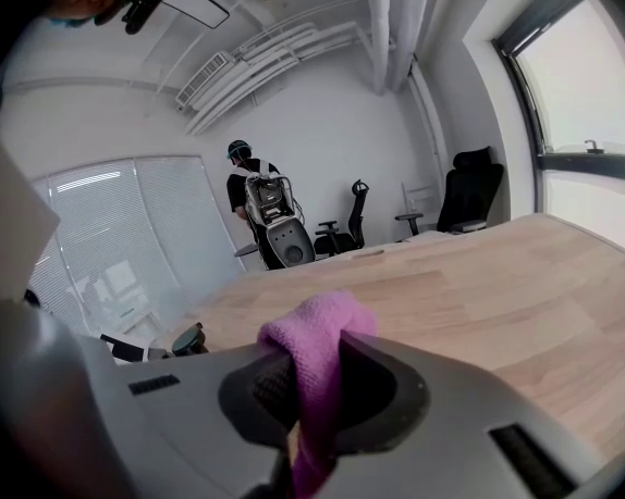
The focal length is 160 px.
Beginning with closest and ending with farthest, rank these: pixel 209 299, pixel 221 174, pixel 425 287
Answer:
pixel 425 287 → pixel 209 299 → pixel 221 174

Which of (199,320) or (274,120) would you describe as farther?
(274,120)

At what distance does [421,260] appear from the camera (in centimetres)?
35.3

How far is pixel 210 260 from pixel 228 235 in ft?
1.725

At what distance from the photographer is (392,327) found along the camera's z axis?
0.218 metres

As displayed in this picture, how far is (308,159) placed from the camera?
77.79 inches

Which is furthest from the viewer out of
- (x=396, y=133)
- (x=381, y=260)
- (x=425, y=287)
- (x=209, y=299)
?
(x=396, y=133)

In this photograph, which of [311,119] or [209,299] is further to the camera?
[311,119]

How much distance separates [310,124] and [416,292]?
2281mm

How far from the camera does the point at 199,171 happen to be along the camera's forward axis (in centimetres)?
218.3

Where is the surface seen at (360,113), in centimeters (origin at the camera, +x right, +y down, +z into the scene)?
(53.4, -160.7, 155.5)

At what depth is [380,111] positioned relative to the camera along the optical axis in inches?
57.65

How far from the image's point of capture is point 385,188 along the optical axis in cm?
178.1

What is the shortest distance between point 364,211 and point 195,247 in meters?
2.305

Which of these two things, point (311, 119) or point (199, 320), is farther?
point (311, 119)

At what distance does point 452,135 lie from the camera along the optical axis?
1.010 metres

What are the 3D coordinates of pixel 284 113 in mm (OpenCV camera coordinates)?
(-409, -1823, 1846)

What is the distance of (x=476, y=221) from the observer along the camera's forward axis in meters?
0.606

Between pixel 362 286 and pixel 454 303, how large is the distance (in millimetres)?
193

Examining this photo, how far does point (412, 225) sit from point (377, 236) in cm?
88.6

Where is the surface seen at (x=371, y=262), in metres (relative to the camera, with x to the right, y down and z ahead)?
(0.168, 0.037, 0.446)

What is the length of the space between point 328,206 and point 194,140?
2.388 m

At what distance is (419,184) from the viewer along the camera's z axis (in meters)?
1.609
